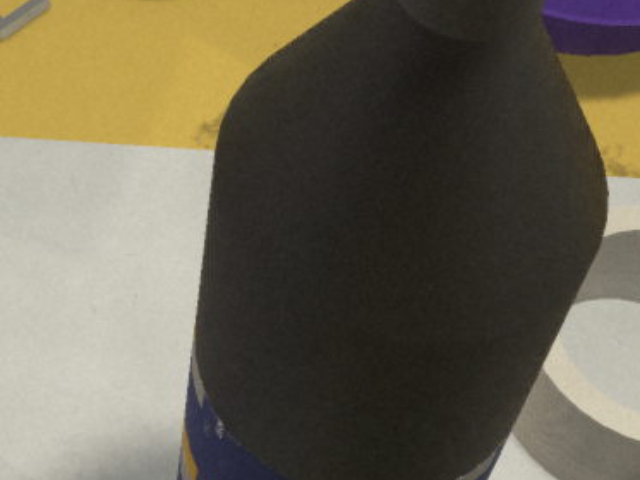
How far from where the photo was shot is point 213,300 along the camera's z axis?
389mm

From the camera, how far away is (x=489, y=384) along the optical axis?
372 millimetres

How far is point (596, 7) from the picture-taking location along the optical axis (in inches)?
28.21

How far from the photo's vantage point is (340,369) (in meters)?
0.362
